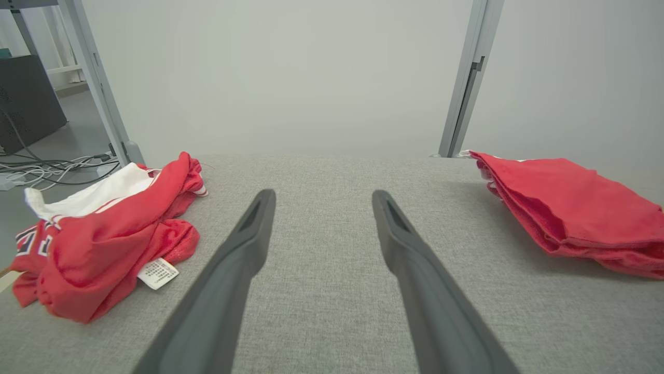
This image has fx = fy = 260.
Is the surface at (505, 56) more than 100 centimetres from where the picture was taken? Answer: No.
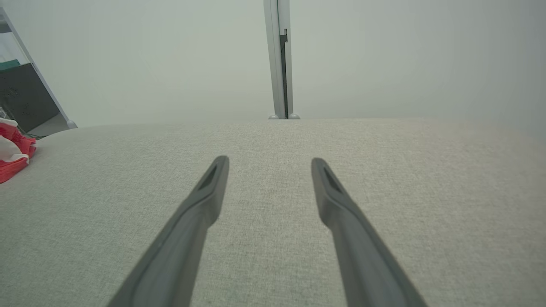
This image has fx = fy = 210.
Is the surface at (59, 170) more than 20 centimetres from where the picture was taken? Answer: Yes.
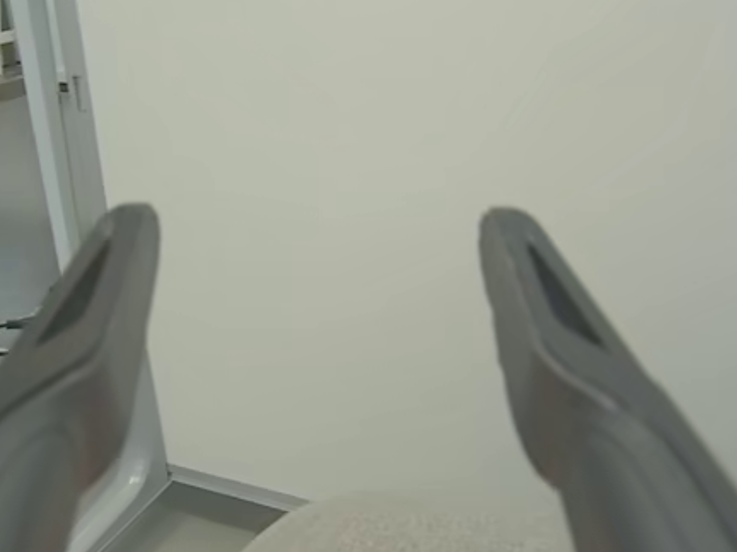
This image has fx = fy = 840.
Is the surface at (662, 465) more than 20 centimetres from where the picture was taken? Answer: No.
